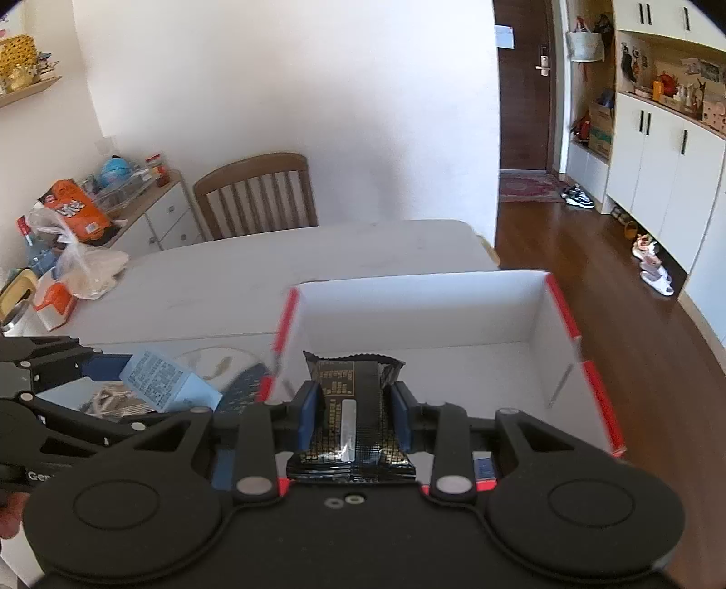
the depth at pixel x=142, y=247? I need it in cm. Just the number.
90.9

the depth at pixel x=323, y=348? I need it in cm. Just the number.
38.5

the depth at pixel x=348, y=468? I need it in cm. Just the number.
10.8

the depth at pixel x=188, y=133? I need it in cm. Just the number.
101.6

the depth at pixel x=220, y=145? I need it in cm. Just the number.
106.1

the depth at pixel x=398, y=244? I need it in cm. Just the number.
54.6

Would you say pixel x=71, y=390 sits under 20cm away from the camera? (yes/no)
No

